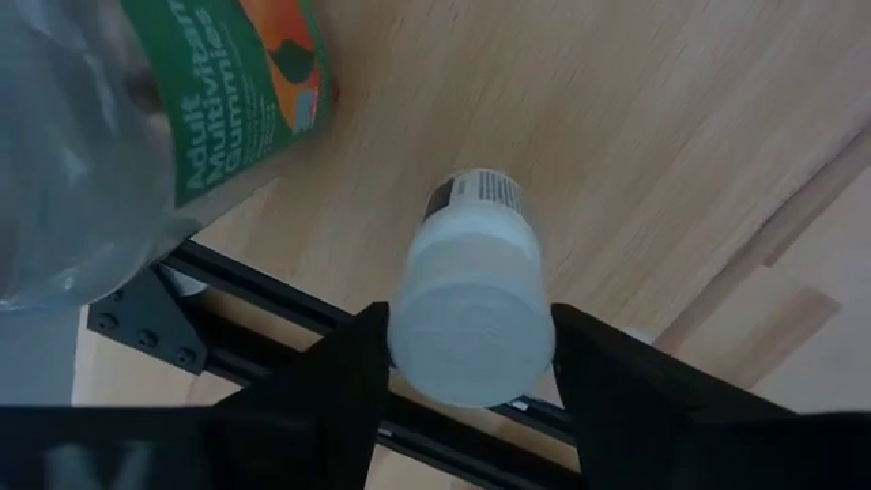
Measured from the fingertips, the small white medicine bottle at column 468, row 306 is 2.3 cm away.
